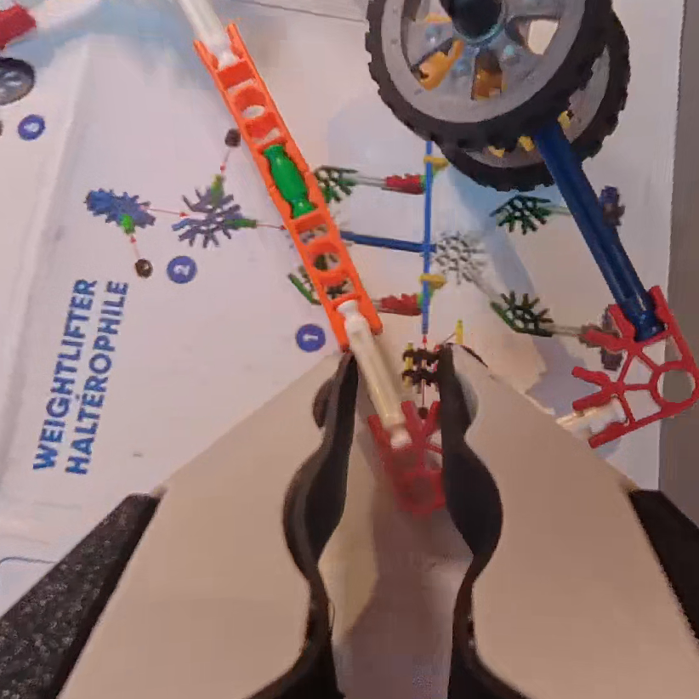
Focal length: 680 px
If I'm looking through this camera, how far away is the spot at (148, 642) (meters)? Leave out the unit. 0.073
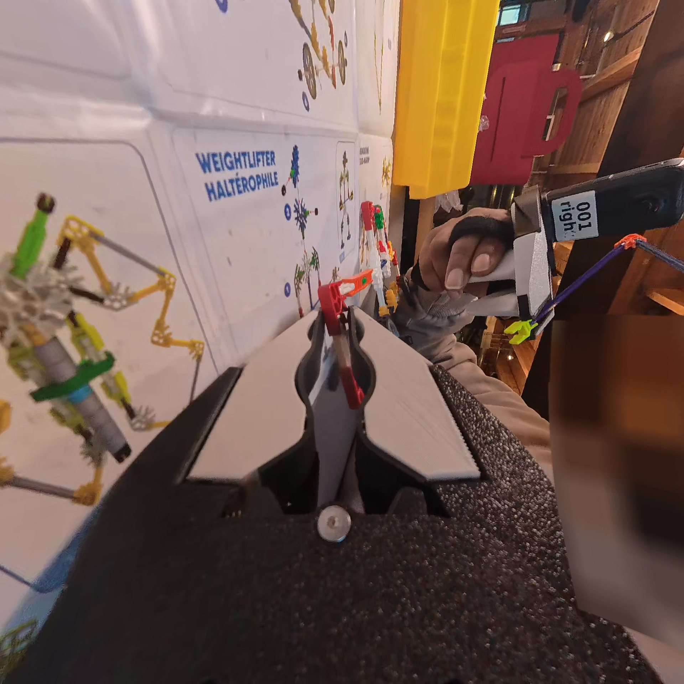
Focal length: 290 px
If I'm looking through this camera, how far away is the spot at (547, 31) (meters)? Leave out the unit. 4.058
